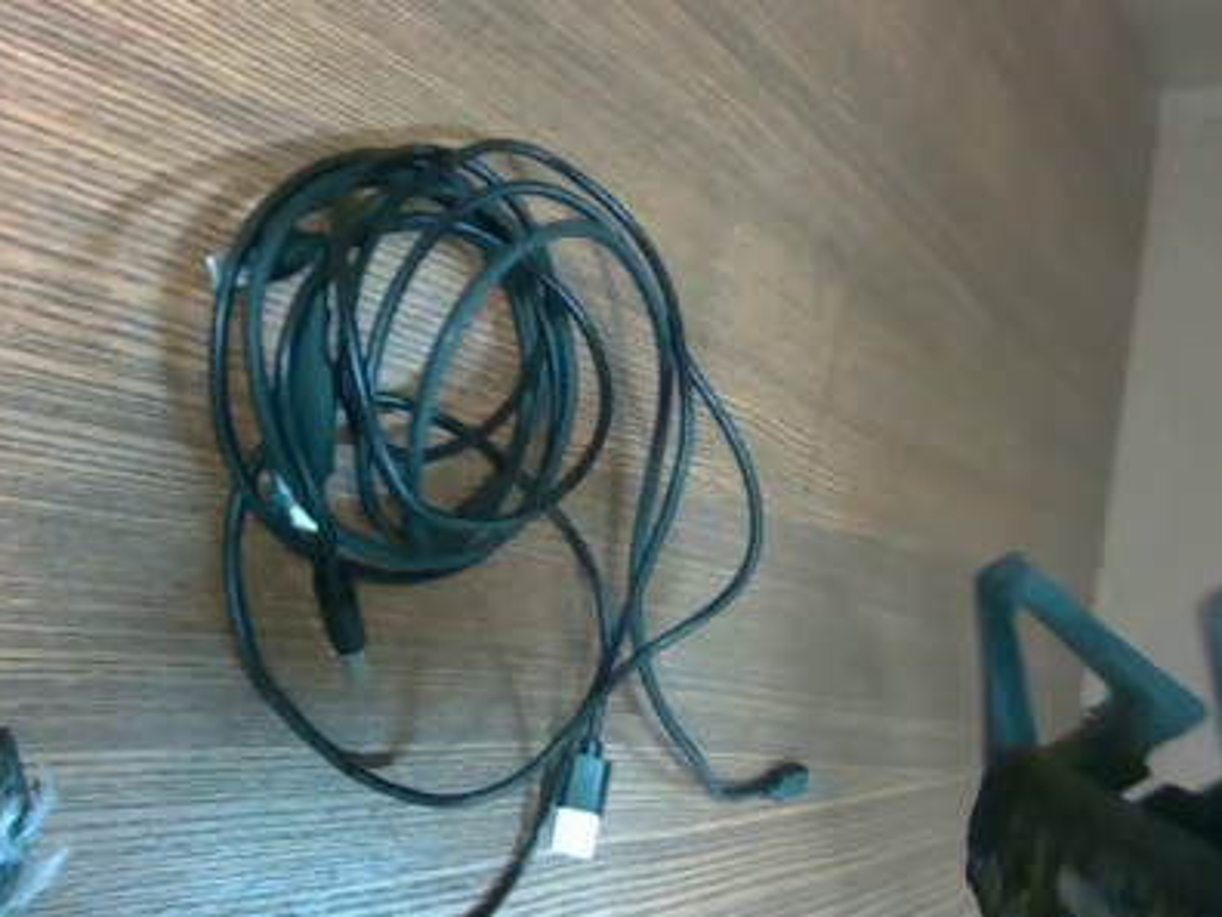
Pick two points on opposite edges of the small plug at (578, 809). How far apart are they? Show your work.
Actual size ≈ 3.3 cm
Edges: (567, 854), (594, 750)
Size in pixels = sqrt((594 - 567)^2 + (854 - 750)^2) = 107 px
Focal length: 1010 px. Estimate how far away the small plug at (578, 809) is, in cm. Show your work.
Depth = focal length * actual size / size in pixels = 1010 * 3.3 / 107 = 31.1 cm
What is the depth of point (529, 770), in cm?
29.4
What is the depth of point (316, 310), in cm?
21.9
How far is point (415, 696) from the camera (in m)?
0.263
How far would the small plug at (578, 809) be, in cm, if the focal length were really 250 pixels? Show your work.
Depth = focal length * actual size / size in pixels = 250 * 3.3 / 107 = 7.7 cm
